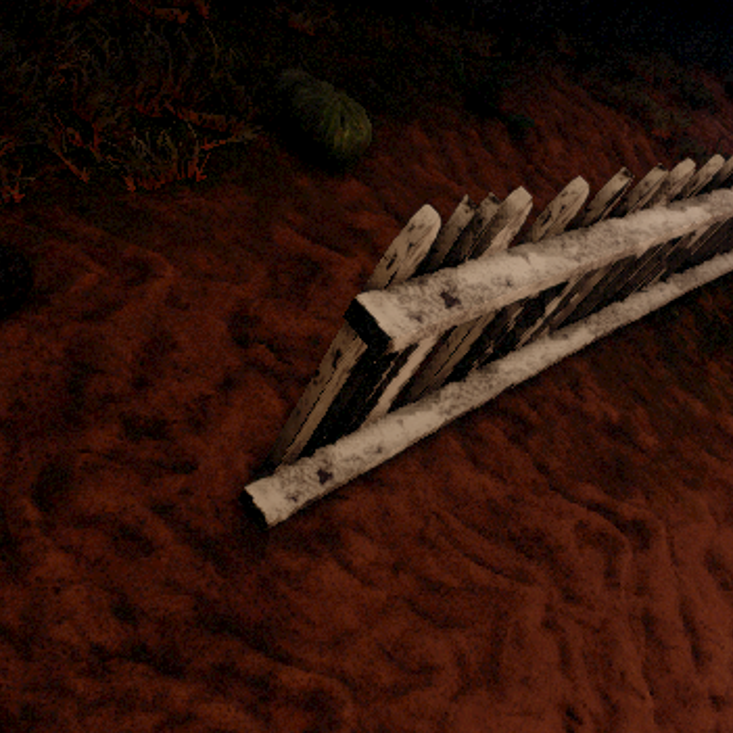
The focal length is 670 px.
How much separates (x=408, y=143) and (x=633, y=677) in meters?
2.61

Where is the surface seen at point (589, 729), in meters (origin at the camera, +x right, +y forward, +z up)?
(0.64, 1.85, -1.02)

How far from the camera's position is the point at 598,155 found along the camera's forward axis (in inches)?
173

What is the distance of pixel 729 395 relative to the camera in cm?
315

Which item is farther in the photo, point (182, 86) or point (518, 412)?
point (182, 86)

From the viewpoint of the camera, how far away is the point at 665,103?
6.02 metres

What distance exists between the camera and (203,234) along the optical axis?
8.09 ft

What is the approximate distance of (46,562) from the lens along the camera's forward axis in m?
1.64

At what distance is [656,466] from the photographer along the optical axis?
2.62 meters

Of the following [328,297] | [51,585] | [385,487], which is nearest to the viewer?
[51,585]

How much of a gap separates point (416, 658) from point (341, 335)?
0.94 meters

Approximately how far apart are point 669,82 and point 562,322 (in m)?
5.03

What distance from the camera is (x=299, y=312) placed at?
7.95ft

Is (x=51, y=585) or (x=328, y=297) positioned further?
(x=328, y=297)

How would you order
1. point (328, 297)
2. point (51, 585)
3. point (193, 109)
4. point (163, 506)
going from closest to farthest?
point (51, 585), point (163, 506), point (328, 297), point (193, 109)

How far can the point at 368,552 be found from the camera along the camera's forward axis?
1923 millimetres

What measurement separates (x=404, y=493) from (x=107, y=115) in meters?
1.77

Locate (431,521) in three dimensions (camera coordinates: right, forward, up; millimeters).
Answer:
(212, 2072, -472)

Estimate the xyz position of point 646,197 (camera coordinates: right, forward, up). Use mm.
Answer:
(876, 1949, 530)

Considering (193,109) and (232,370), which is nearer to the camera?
(232,370)

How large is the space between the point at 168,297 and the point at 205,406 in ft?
1.35

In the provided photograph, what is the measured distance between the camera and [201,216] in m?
2.51

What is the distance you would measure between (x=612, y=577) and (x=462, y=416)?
761 millimetres
